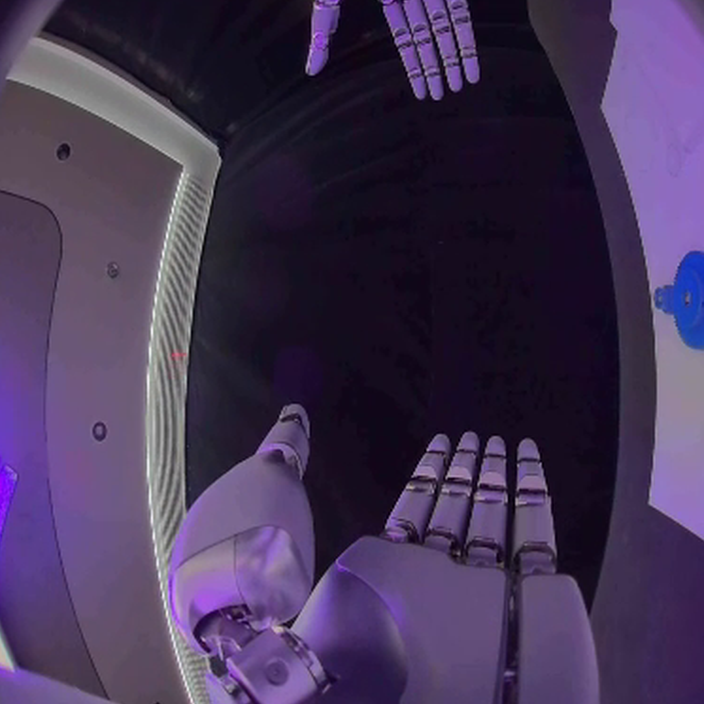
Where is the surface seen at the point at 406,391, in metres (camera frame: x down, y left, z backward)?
(0.071, -0.124, -0.569)

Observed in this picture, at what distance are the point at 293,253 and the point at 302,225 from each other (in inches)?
3.22

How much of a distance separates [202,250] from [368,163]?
0.996 m

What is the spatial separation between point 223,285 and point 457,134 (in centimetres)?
100.1

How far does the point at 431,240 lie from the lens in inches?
22.78

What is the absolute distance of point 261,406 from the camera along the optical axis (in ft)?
2.775

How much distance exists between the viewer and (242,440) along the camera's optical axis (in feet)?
2.947

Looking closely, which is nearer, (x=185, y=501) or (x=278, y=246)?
(x=278, y=246)

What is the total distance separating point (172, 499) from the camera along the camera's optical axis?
1150 mm

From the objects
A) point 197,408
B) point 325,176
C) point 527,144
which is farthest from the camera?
point 197,408

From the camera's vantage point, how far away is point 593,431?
1.109ft

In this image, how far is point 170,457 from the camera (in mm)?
1161

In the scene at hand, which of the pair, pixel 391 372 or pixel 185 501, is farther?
pixel 185 501

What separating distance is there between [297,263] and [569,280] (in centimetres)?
74.5

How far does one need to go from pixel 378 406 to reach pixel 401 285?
0.787 feet

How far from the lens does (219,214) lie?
1.167m

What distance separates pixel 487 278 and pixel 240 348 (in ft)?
2.783

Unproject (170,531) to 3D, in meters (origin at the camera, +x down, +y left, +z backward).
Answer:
(0.772, 1.054, -1.097)

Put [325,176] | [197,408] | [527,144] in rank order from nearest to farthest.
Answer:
1. [527,144]
2. [325,176]
3. [197,408]

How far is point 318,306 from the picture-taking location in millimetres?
741

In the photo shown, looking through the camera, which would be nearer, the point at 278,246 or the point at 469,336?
the point at 469,336

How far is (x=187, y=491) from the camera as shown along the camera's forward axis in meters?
1.185

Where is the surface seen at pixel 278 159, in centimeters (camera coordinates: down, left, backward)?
(-63.8, 30.7, -93.9)
